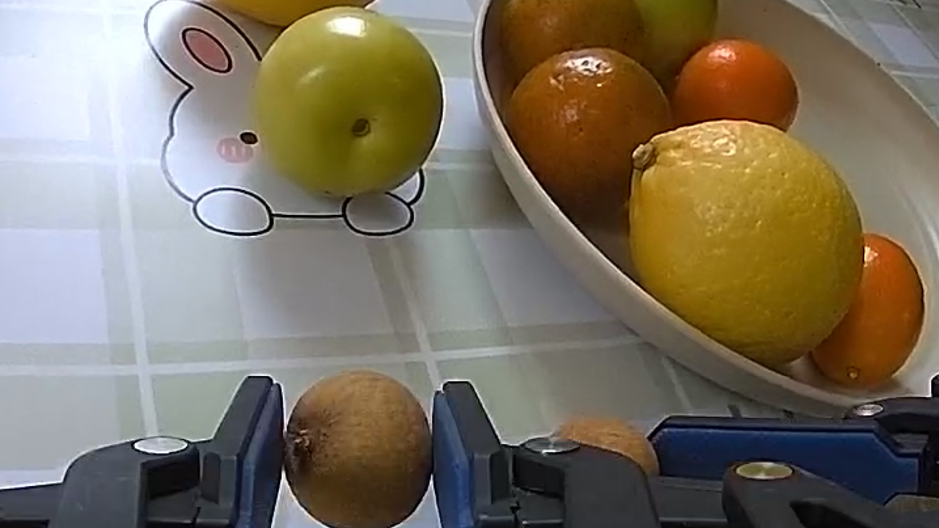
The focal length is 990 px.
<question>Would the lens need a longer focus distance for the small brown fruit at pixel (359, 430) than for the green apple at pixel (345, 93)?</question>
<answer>No.</answer>
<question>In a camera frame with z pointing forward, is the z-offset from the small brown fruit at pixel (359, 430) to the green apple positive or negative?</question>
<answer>Positive.</answer>
